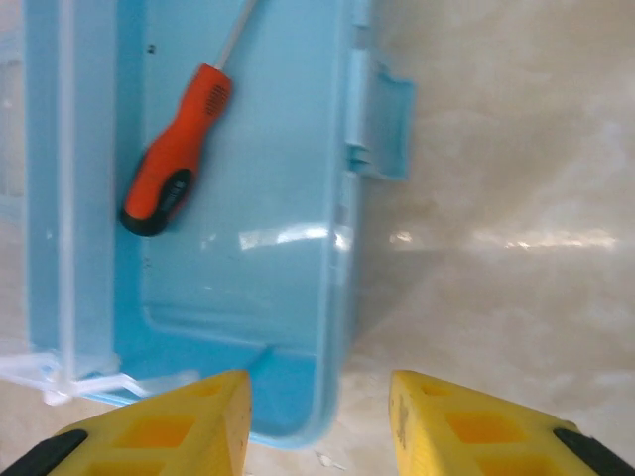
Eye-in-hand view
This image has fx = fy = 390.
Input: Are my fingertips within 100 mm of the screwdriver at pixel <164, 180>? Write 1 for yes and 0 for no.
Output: 0
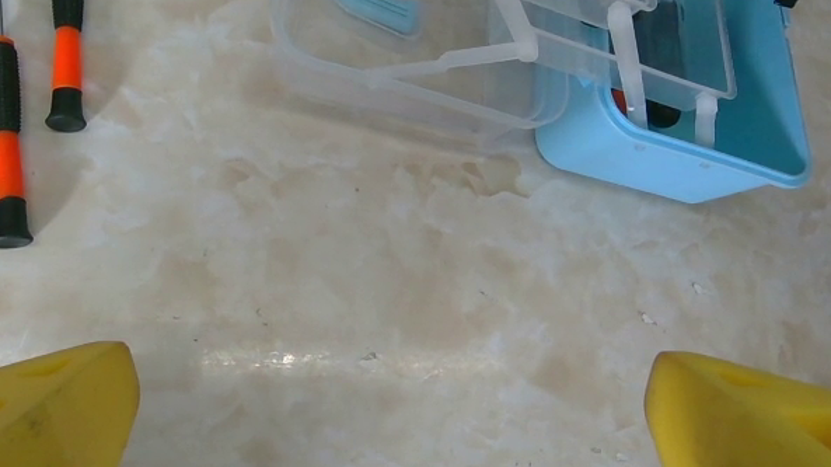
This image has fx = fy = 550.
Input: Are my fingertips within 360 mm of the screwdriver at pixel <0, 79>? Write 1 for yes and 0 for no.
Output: 1
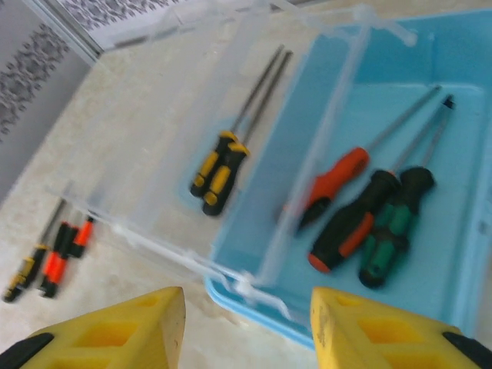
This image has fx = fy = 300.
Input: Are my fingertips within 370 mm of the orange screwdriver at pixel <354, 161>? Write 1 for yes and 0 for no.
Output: 1
